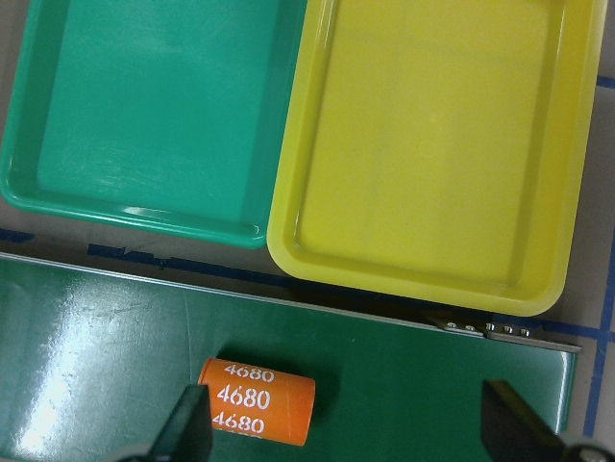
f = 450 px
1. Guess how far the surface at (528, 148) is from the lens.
I'd estimate 413 mm.
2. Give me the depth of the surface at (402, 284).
I'd estimate 382 mm.
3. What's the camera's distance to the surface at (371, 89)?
Looks like 411 mm.
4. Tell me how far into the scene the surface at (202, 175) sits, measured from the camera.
That's 407 mm.
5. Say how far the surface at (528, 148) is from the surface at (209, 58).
Somewhere around 306 mm.
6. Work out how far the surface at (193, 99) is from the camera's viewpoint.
About 408 mm from the camera.
